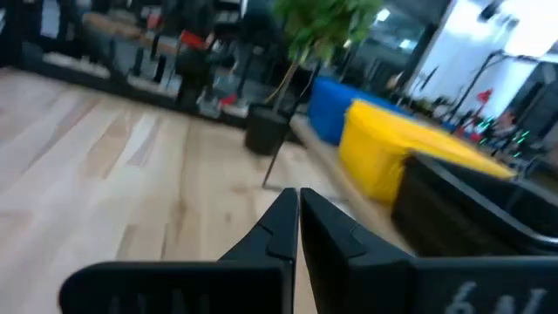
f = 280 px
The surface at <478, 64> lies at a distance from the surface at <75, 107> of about 181 inches.
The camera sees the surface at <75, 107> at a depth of 24 inches.
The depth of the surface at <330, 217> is 3 inches.
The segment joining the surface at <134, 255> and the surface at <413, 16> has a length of 173 inches.
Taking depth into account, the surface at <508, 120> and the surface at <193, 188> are 166 inches apart.
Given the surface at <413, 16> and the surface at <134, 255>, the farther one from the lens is the surface at <413, 16>.
